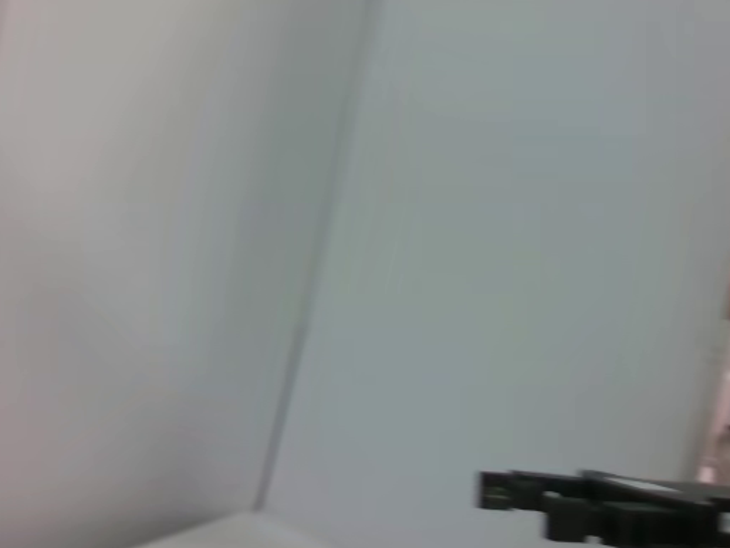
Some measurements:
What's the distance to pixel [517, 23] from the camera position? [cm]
84.1 centimetres.

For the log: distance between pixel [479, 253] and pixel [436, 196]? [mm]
74 millimetres.

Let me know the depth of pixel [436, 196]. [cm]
88.0 centimetres.

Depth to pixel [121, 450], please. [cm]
79.2 centimetres.

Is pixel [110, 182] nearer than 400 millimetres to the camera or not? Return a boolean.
False

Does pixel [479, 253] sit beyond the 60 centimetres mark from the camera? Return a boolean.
True

